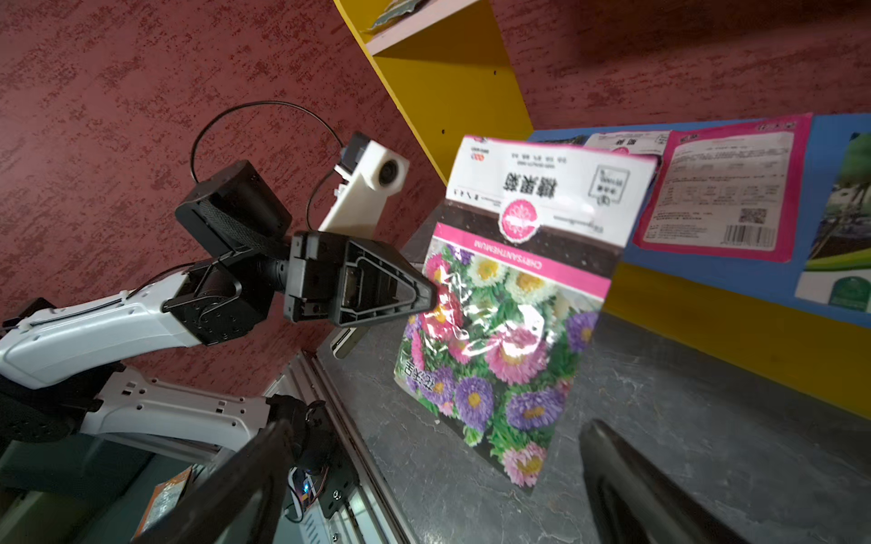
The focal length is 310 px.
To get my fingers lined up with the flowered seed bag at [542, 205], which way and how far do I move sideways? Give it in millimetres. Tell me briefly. 61 mm right, approximately.
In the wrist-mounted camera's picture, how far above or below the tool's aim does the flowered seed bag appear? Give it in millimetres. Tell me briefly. Should be 41 mm up.
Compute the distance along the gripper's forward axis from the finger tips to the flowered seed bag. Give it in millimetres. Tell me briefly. 103 mm.
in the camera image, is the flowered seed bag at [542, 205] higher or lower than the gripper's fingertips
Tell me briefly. The flowered seed bag at [542, 205] is higher in the camera image.
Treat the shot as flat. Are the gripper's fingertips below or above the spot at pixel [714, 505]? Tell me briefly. In the shot, the gripper's fingertips are above the spot at pixel [714, 505].
